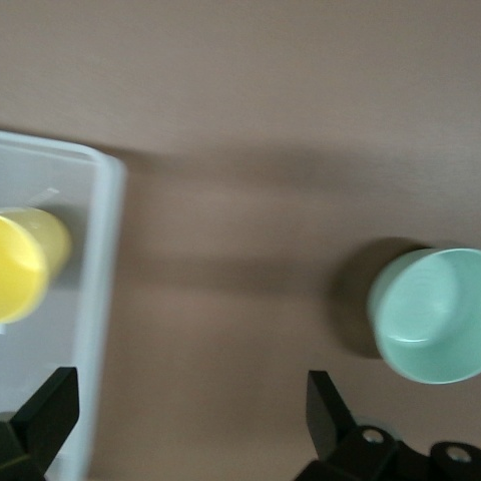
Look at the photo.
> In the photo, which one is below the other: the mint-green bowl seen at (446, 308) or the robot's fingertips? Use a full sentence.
The robot's fingertips appear below the mint-green bowl seen at (446, 308) in the photo.
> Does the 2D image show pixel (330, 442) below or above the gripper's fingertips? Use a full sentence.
Pixel (330, 442) appears below the gripper's fingertips in the 2D image.
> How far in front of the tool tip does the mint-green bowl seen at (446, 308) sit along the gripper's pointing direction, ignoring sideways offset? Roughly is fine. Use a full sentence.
The approach-axis offset between the TCP and the mint-green bowl seen at (446, 308) is 20 cm.
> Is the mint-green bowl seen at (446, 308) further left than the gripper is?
No.
